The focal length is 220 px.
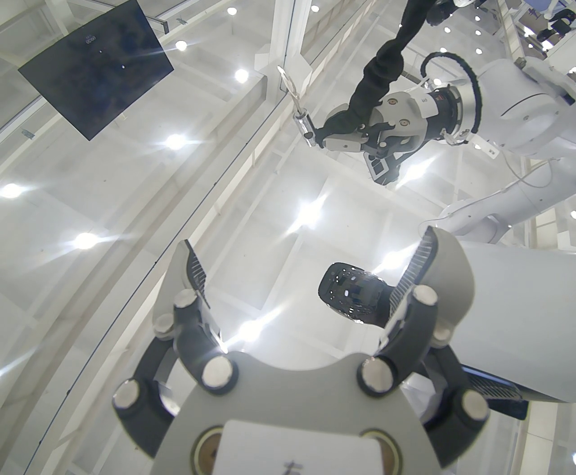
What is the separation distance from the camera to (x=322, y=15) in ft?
13.28

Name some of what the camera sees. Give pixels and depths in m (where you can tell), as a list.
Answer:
- thin silver key-like blade (284,79)
- metal cylinder (305,129): 0.260 m

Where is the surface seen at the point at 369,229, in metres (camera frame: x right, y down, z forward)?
(1.565, 0.075, 3.721)

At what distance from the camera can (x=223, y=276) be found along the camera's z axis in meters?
3.37

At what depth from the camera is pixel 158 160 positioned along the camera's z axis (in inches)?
125.72

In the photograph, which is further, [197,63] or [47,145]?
[197,63]

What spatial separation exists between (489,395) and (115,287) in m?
3.72

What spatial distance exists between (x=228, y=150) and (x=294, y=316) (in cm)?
292.8

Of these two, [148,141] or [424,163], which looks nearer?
[148,141]

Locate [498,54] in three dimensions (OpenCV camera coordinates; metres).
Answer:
(4.282, -3.308, 3.621)

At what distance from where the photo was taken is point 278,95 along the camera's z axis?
3.97 meters

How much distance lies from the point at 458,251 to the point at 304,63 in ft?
14.04

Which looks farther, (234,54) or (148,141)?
(234,54)

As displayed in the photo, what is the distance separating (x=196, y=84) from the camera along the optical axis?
357.5cm

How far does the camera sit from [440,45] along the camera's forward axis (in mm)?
3851

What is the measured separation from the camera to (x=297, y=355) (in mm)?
3144

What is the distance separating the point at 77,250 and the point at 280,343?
311.7 centimetres

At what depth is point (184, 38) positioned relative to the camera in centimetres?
353.3
